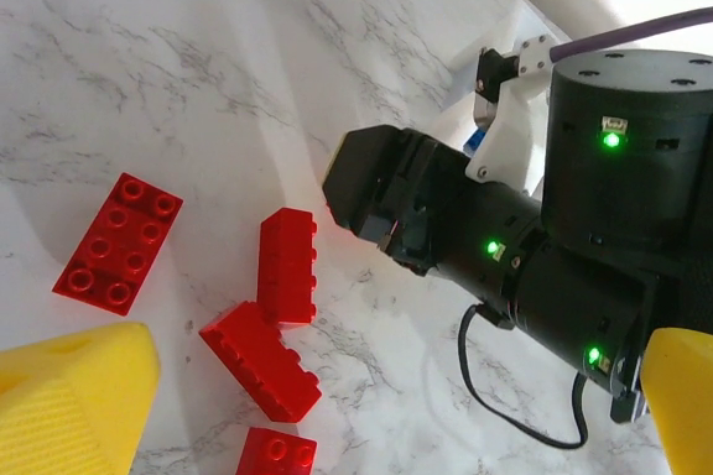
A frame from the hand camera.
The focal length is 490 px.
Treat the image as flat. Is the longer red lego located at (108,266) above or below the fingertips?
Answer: Above.
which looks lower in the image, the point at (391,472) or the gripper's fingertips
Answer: The point at (391,472).
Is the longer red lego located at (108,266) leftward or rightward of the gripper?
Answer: Left.
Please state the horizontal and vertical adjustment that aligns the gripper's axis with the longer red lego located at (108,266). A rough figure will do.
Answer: Left by 13 cm, down by 6 cm.
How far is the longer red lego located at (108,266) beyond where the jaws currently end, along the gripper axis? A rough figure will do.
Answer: 10 cm.
